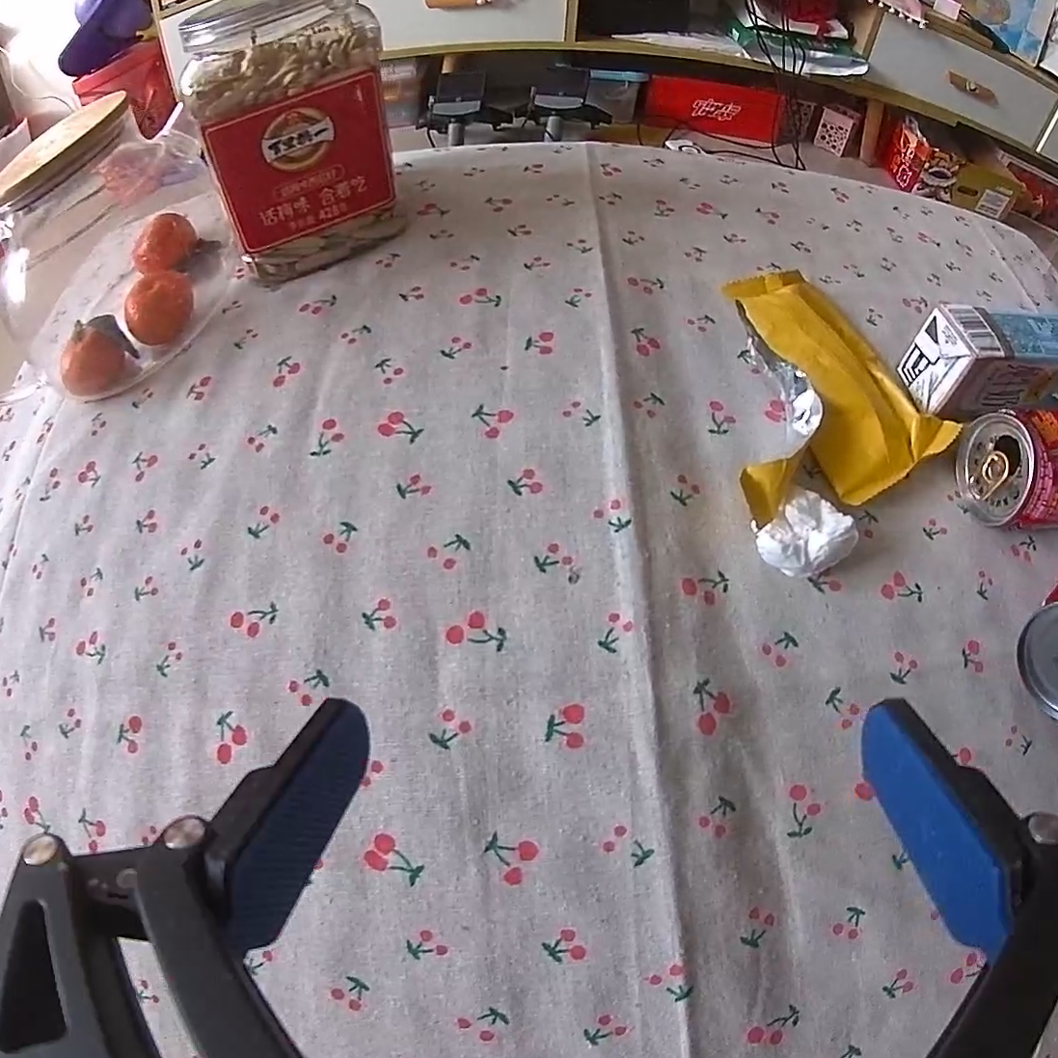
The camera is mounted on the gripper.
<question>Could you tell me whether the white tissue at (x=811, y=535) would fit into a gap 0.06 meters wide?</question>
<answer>Yes.</answer>
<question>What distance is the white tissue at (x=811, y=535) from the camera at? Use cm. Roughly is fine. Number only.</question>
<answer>19</answer>
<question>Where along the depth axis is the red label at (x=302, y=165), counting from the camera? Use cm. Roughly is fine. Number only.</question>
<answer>20</answer>
